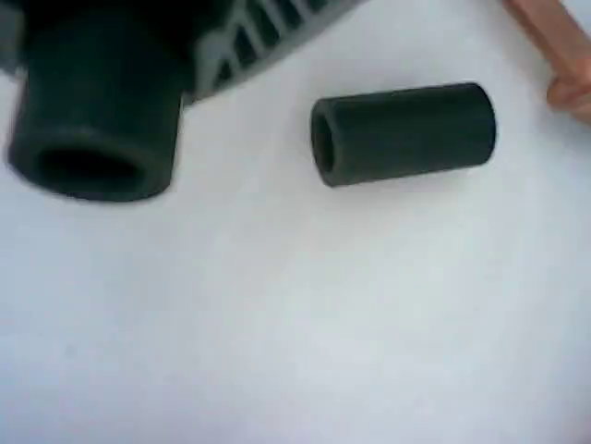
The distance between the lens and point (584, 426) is 0.16 metres.
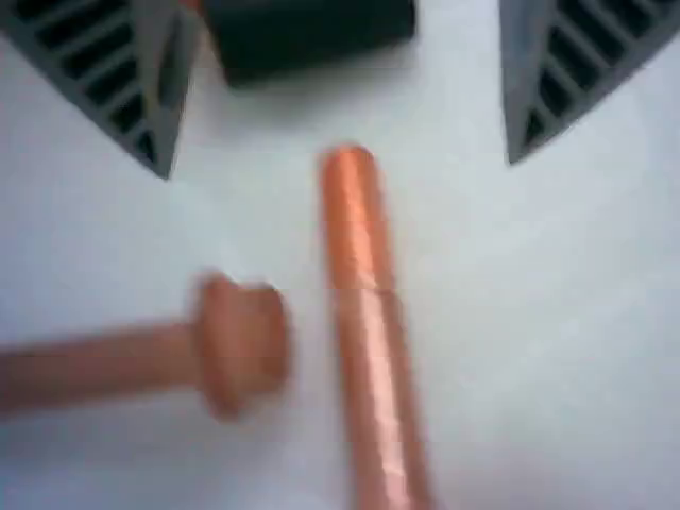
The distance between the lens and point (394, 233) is 0.16 metres.
